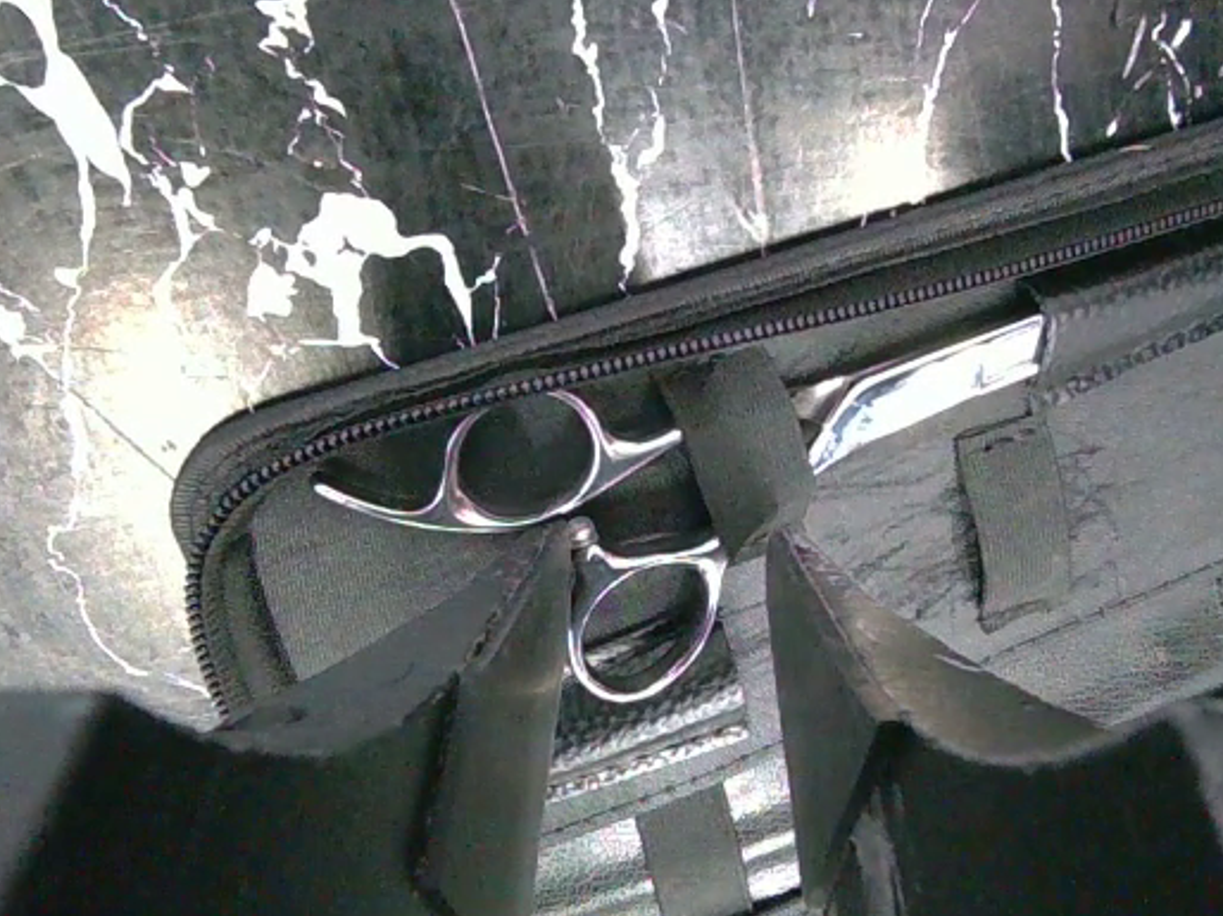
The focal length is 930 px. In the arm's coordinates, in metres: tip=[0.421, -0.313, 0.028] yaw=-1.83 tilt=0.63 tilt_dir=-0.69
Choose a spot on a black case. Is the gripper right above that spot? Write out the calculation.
Black case: pixel (1207, 465)
Going straight down, the gripper lands at: (665, 545)
Offset right in the picture ≈ 0.112 m
Offset up in the picture ≈ 0.003 m
Picture right, in the arm's axes = (cos(yaw), sin(yaw)) = (cos(-1.83), sin(-1.83)) = (-0.256, -0.967)
Picture up, in the arm's axes = (-sin(yaw), cos(yaw)) = (0.967, -0.256)
Move = offset right * picture right + offset up * picture up = 0.112 * (-0.256, -0.967) + 0.003 * (0.967, -0.256) = (-0.026, -0.109) m
Goal = tip + move = (0.421, -0.313) + (-0.026, -0.109) = (0.395, -0.422) m
Distance to move = sqrt((-0.026)^2 + (-0.109)^2) = 0.112 m
Lined up (within 0.02 m)? 0.112 >= 0.02, so no
